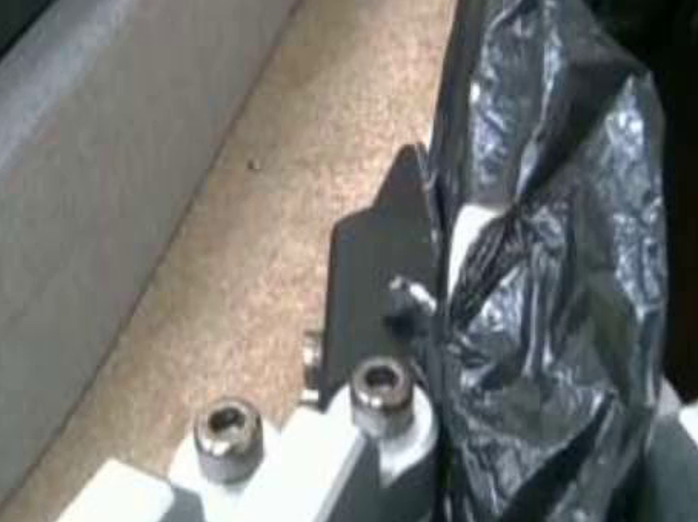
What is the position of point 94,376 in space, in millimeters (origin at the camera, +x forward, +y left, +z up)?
(514, 177, -60)

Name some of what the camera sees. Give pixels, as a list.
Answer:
- black liner (540, 327)

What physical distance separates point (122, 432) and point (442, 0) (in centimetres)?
41.9

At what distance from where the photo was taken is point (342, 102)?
2.088 ft

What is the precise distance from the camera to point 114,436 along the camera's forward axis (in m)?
0.49

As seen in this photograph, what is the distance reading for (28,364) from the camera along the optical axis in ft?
1.48

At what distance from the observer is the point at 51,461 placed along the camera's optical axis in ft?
1.59

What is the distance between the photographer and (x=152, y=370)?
51.3 cm

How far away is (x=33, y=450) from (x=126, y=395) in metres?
0.06

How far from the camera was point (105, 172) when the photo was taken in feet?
1.53

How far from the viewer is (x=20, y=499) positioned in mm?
475

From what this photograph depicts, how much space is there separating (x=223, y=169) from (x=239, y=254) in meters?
0.07

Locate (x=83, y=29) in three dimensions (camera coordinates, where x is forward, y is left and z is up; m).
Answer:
(0.431, 0.158, 0.103)

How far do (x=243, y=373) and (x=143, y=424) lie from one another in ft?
0.23

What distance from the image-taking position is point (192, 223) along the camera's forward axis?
58.0cm
